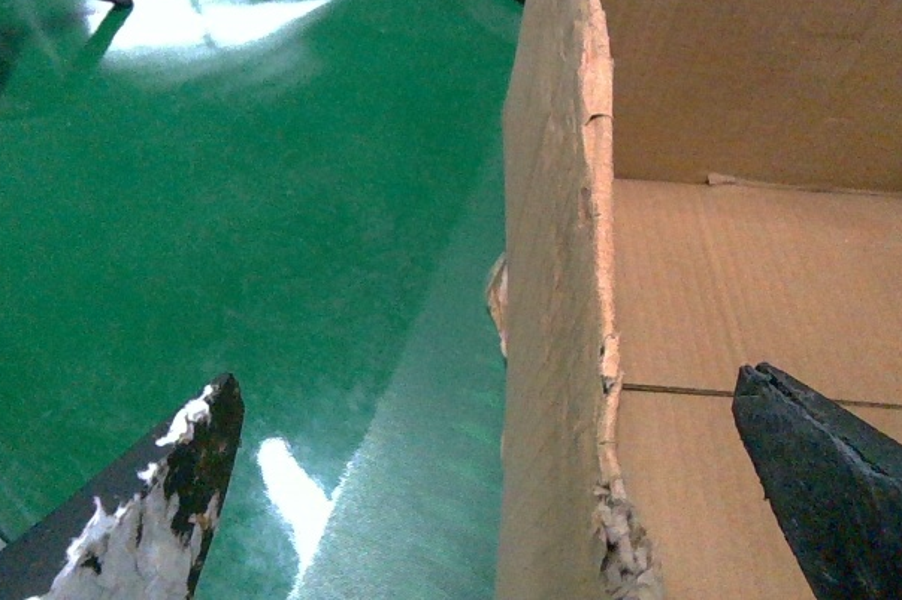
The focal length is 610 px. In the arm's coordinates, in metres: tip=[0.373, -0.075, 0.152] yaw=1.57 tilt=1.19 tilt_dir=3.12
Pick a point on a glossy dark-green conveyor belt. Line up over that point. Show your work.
Glossy dark-green conveyor belt: pixel (250, 212)
Where the gripper would land: (448, 590)
Error right in the image ≈ -0.121 m
Error up in the image ≈ 0.211 m
Image right, in the arm's axes = (cos(yaw), sin(yaw)) = (cos(1.57), sin(1.57)) = (0.001, 1.000)
Image up, in the arm's axes = (-sin(yaw), cos(yaw)) = (-1.000, 0.001)
Move = error right × image right + error up × image up = -0.121 × (0.001, 1.000) + 0.211 × (-1.000, 0.001) = (-0.211, -0.121) m
Goal = tip + move = (0.373, -0.075) + (-0.211, -0.121) = (0.162, -0.196) m
Distance to move = √((-0.211)² + (-0.121)²) = 0.243 m
Lined up already (within 0.02 m)? 0.243 ≥ 0.02, so no
